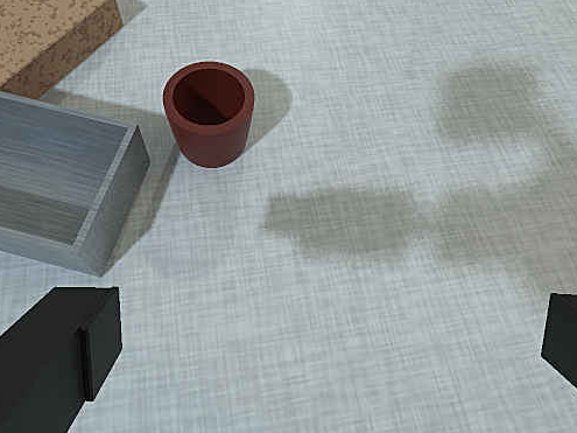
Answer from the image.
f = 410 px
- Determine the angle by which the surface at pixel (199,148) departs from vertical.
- approx. 5°
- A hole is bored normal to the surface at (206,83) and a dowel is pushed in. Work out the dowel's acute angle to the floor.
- approx. 4°
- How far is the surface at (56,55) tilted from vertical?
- approx. 0°
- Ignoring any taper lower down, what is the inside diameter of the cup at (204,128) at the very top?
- approx. 36 mm
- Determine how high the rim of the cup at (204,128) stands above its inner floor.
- approx. 30 mm
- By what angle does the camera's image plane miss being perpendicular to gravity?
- approx. 24°
